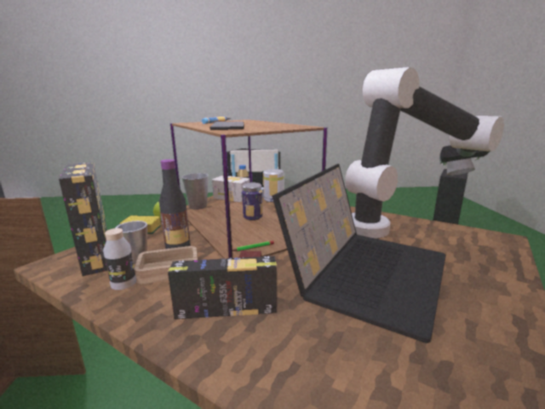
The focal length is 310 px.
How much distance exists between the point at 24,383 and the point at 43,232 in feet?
2.643

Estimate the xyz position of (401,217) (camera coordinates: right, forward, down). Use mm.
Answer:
(406, 970, 42)

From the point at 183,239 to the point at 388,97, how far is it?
1.967 feet

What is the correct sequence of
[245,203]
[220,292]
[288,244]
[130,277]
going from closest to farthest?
[220,292] < [288,244] < [130,277] < [245,203]

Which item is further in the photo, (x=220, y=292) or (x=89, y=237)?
(x=89, y=237)

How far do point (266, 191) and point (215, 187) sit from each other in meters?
0.199

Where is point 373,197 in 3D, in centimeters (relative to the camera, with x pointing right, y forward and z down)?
(26.2, 80.0, -1.9)

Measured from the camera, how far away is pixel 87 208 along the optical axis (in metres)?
0.631

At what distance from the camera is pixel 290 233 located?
562 mm

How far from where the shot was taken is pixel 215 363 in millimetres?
441

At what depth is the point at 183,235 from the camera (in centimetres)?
72.3

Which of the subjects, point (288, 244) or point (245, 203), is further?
point (245, 203)

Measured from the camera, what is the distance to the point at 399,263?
0.677m

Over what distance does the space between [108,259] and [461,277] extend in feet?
2.350

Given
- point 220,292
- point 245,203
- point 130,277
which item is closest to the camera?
point 220,292

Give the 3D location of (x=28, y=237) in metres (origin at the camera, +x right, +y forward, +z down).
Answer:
(-1.010, 1.275, 0.136)

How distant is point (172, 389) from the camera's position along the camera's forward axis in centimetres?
143.2

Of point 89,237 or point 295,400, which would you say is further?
point 89,237

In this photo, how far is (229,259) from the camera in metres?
0.536

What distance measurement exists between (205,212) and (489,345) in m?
0.799

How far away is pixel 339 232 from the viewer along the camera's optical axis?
0.736 meters

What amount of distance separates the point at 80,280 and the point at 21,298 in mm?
1039

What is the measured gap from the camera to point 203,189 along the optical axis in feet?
3.442
